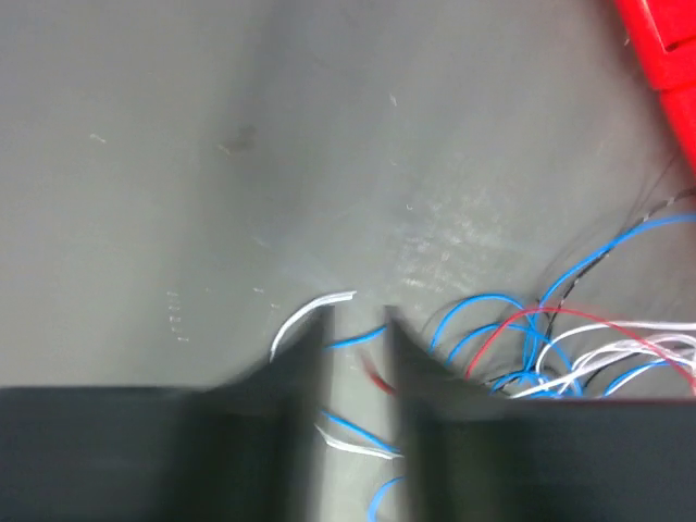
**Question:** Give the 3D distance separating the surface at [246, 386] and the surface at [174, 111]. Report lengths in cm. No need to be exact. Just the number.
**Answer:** 15

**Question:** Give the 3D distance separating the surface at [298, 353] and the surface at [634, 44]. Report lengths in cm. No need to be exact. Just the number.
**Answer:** 19

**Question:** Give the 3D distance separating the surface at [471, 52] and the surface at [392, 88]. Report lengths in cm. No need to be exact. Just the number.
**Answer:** 4

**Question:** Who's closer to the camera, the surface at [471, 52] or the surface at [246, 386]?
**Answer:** surface at [246, 386]

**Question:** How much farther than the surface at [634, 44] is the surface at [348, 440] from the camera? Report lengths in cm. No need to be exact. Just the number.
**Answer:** 8

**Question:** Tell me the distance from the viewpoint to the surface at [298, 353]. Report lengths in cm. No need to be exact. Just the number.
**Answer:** 10

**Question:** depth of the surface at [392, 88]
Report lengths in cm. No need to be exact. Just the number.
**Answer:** 19

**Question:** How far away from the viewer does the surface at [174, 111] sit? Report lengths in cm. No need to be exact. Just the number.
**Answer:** 18

